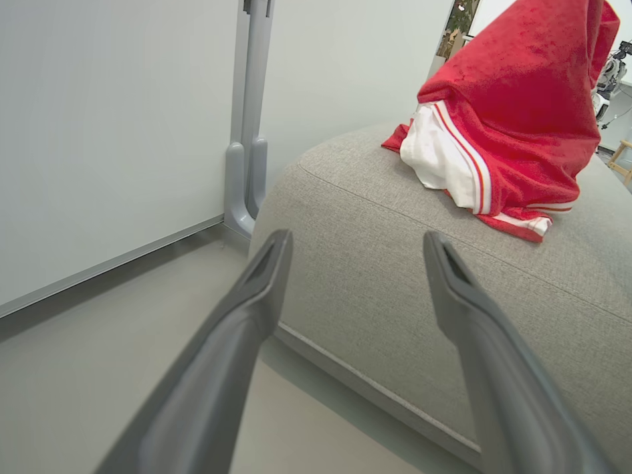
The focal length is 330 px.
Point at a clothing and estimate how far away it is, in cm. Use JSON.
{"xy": [497, 142], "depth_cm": 34.8}
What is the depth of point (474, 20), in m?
3.531
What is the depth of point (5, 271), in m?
0.388
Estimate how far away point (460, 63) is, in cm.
37.0
